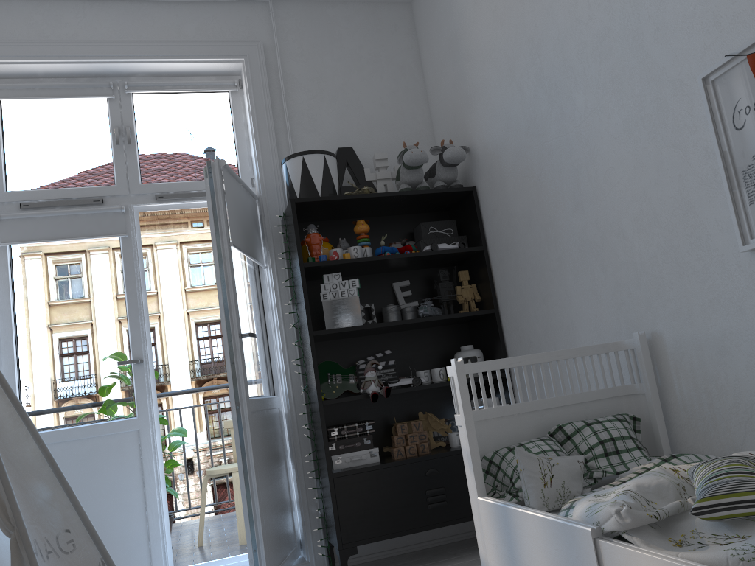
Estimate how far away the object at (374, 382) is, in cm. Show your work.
Edges: (369, 361), (387, 397)
Physical size ≈ 17.7 cm
Apparent size = √((387 - 369)² + (397 - 361)²) = 40 px
Focal length ≈ 650 px
Depth = focal length × physical size / apparent size = 650 × 17.7 / 40 = 287.6 cm
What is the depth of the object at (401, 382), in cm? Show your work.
Edges: (384, 384), (422, 380)
Physical size ≈ 17.3 cm
Apparent size = √((422 - 384)² + (384 - 380)²) = 38 px
Depth = focal length × physical size / apparent size = 650 × 17.3 / 38 = 295.9 cm
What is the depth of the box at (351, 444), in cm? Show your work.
Edges: (328, 449), (372, 441)
Physical size ≈ 20.6 cm
Apparent size = √((372 - 328)² + (449 - 441)²) = 45 px
Depth = focal length × physical size / apparent size = 650 × 20.6 / 45 = 297.6 cm
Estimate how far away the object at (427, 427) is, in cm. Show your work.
Edges: (393, 425), (445, 445)
Physical size ≈ 26.6 cm
Apparent size = √((445 - 393)² + (445 - 425)²) = 56 px
Depth = focal length × physical size / apparent size = 650 × 26.6 / 56 = 308.8 cm
